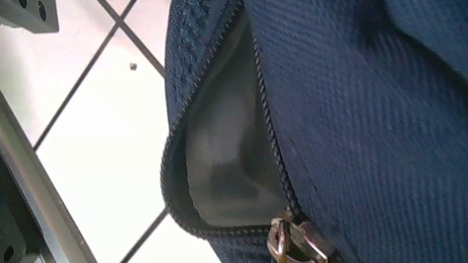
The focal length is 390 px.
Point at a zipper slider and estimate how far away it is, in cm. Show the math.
Position in the image: (301, 258)
Edges: (270, 252), (329, 242)
Size in the image = √((329 - 270)² + (252 - 242)²) = 60 px
Actual size ≈ 1.1 cm
Distance from the camera = focal length · actual size / size in the image = 390 · 1.1 / 60 = 7.2 cm
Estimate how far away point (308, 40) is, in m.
0.062
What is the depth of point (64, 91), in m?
0.231
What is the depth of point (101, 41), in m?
0.220
